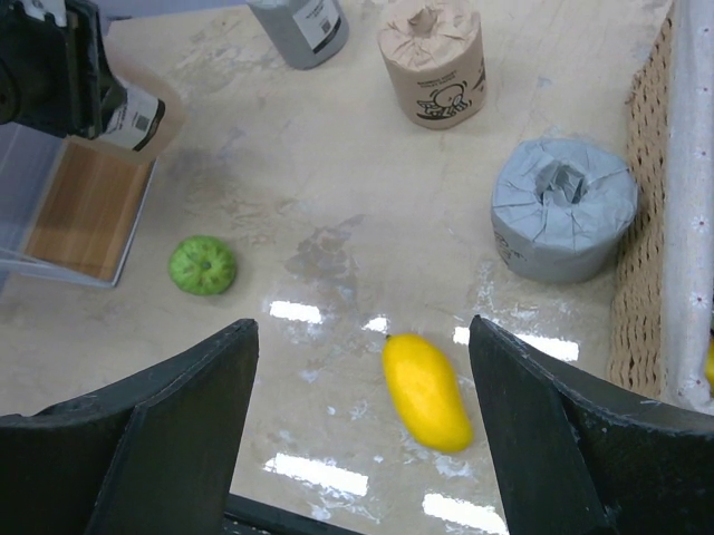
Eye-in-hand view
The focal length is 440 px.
- In 'from the camera, the yellow fruit at 424,390 is on the ___ of the grey roll', which option is incorrect, left or right?
- right
- If the gripper needs to retreat from the grey roll, does it go left or right from the camera's viewpoint?
- left
